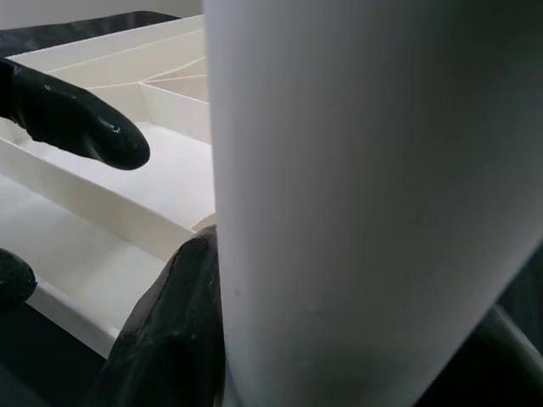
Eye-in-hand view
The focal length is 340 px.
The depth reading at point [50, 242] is 182 millimetres.
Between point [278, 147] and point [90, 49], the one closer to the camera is point [278, 147].
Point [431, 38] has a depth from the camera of 40 millimetres.
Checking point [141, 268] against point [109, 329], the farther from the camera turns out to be point [141, 268].
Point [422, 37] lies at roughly 40 millimetres from the camera.
